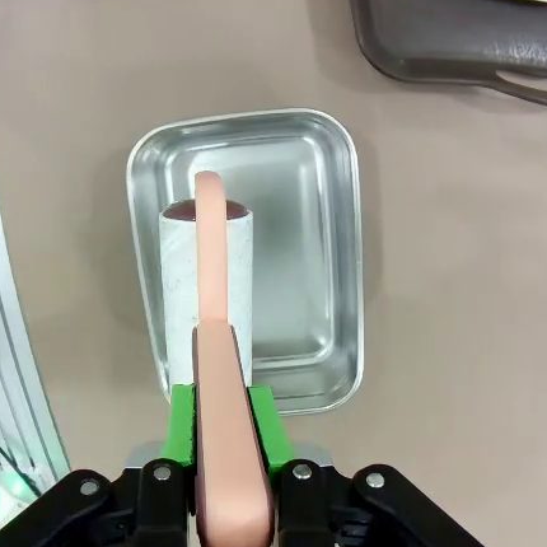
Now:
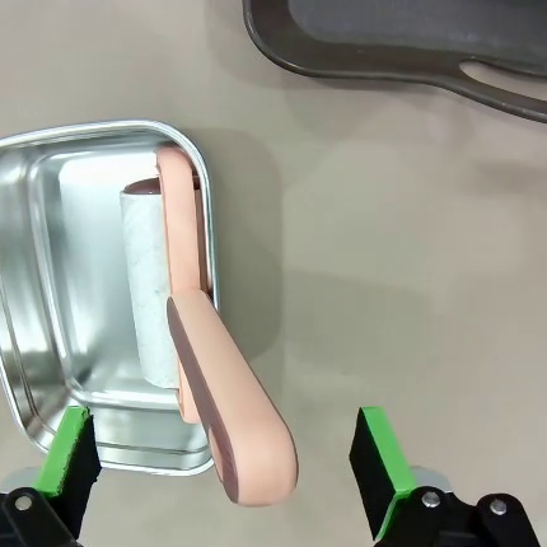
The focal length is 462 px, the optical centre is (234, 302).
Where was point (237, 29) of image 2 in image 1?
[337, 47]
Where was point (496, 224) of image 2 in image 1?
[529, 186]
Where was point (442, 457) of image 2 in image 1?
[508, 384]
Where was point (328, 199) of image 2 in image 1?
[413, 175]
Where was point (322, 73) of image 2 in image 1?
[413, 78]
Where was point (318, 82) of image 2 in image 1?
[399, 87]
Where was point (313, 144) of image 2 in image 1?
[399, 134]
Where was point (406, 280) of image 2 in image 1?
[472, 234]
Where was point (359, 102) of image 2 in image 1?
[429, 101]
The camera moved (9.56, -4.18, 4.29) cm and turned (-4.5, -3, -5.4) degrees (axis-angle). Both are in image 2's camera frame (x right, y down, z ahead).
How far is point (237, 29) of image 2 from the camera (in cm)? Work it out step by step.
Match in image 1: (337, 47)
Lens distortion: too large to triangulate
Depth by eye ≈ 20.4 cm
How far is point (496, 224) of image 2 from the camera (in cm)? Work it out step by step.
Match in image 1: (529, 186)
Lens distortion: too large to triangulate
Depth by eye ≈ 22.1 cm
